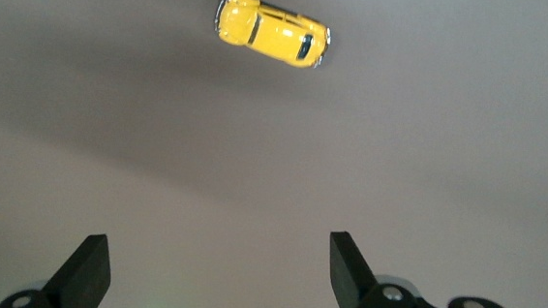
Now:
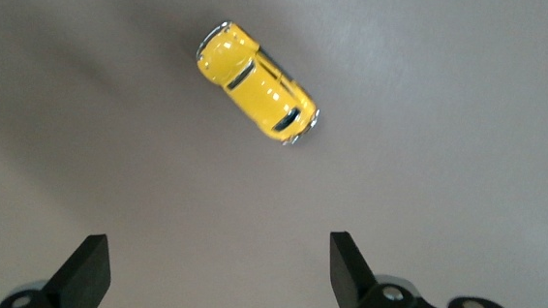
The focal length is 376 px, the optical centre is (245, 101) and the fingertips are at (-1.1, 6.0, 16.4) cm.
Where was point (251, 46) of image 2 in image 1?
[252, 3]
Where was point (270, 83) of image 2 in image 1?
[280, 25]
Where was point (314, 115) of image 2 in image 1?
[326, 34]
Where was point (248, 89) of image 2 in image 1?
[264, 38]
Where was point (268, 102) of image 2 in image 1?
[285, 40]
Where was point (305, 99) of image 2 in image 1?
[313, 24]
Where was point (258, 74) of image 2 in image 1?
[266, 22]
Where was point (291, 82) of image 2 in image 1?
[297, 16]
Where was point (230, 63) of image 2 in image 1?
[243, 24]
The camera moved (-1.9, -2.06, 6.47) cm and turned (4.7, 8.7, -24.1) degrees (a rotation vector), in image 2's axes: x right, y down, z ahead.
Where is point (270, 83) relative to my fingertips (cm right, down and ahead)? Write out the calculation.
Same point in image 1: (280, 25)
Lens distortion: small
Without the rotation = (280, 25) rotated by (-4.7, -8.7, 24.1) degrees = (245, 65)
Shift in x = 245 - 270 = -25 px
Pixels from centre = 245 - 245 = 0 px
Depth = (focal length · move right - pixels from centre · move ahead) / shift = (376 · (-1.9) - 0 · 6.47) / (-25) = (-714.4 - 0) / (-25) = -714.4 / (-25) = 28.6 cm
Right of the camera = (x - centre x) · depth / focal length = (270 - 245) · 28.6 / 376 = 1.9 cm
Down from the camera = (y - centre y) · depth / focal length = (83 - 101) · 28.6 / 376 = -1.4 cm
Offset = (right, down, depth) - fingertips = (1.9, -1.4, 28.6) - (-1.1, 6.0, 16.4) = (3.0, -7.4, 12.2) cm
Between the fingers? no
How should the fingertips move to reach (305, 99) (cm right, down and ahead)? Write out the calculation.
Same point in image 1: (313, 24)
Lens distortion: small
Without the rotation = (313, 24) rotated by (-4.7, -8.7, 24.1) degrees = (275, 78)
Shift in x = 275 - 305 = -30 px
Pixels from centre = 275 - 245 = 30 px
Depth = (focal length · move right - pixels from centre · move ahead) / shift = (376 · (-1.9) - 30 · 6.47) / (-30) = (-714.4 - 194.1) / (-30) = -908.5 / (-30) = 30.3 cm
Right of the camera = (x - centre x) · depth / focal length = (305 - 245) · 30.3 / 376 = 4.8 cm
Down from the camera = (y - centre y) · depth / focal length = (99 - 101) · 30.3 / 376 = -0.2 cm
Offset = (right, down, depth) - fingertips = (4.8, -0.2, 30.3) - (-1.1, 6.0, 16.4) = (5.9, -6.2, 13.9) cm
Between the fingers? no
